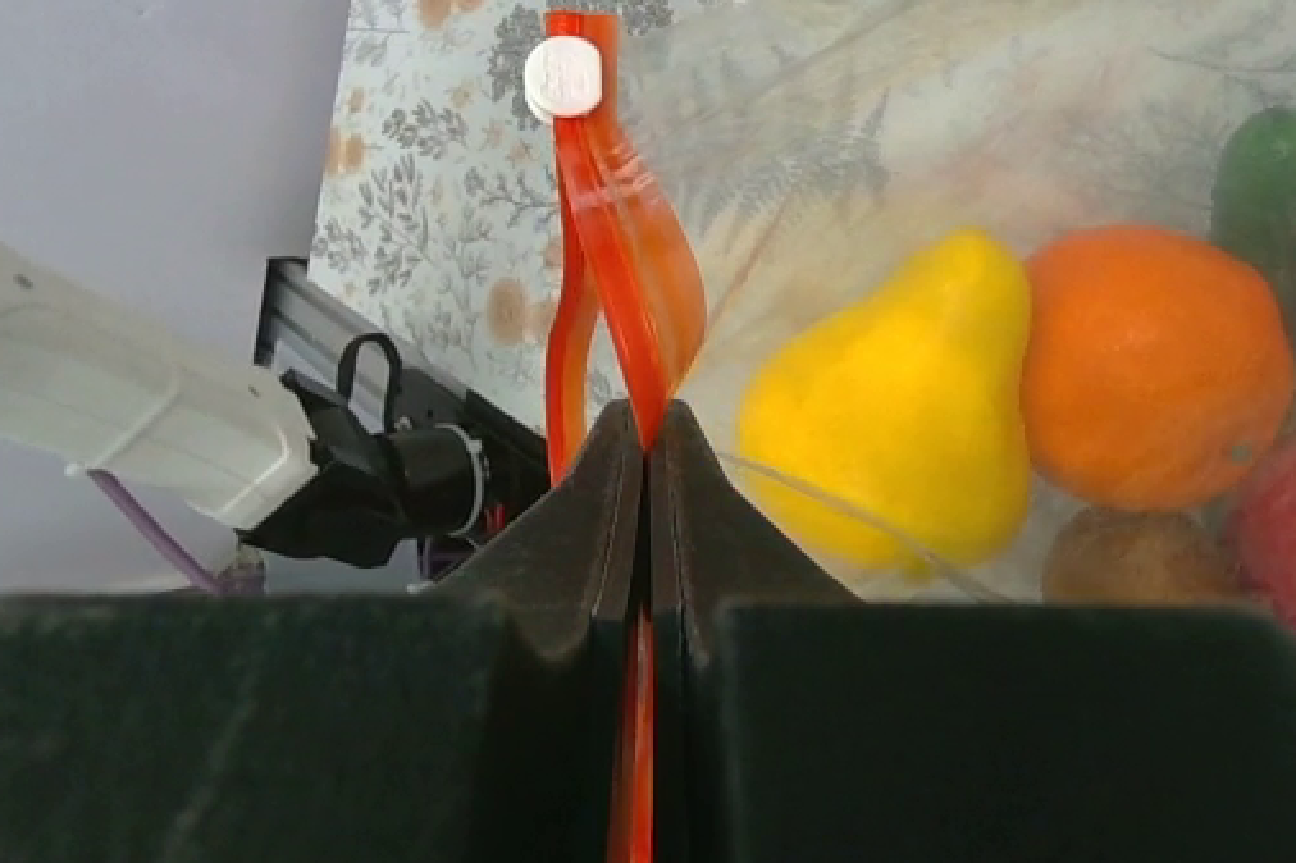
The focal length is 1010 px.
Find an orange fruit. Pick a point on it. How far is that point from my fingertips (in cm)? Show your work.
Where the fingertips would meet: pixel (649, 422), depth ~ 14.9 cm
Orange fruit: pixel (1161, 364), depth ~ 23.7 cm
Forward = object depth - fingertip depth = 23.7 - 14.9 = 8.8 cm
Right of the fingertips ~ 12.0 cm
Down from the fingertips ~ -0.2 cm
Straight-line distance = sqrt(forward**2 + right**2 + down**2) = sqrt(8.8**2 + 12.0**2 + (-0.2)**2) = 14.9 cm
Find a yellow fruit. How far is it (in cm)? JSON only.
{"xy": [890, 408], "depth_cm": 23.4}
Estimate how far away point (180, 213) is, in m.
0.75
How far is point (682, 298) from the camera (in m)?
0.15
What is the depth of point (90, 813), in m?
0.03
